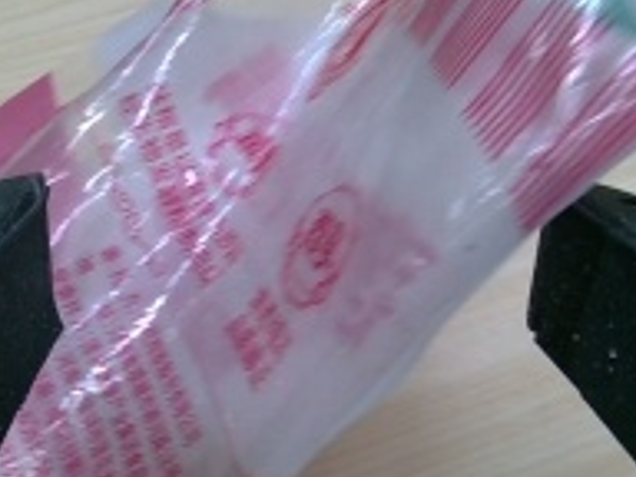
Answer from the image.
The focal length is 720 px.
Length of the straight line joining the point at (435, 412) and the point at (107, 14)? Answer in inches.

7.9 inches

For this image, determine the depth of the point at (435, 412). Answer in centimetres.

18.3 centimetres

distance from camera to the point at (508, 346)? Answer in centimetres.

19.4 centimetres

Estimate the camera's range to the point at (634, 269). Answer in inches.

3.2 inches

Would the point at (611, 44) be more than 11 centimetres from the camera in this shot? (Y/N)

N

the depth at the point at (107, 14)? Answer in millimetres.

280 millimetres

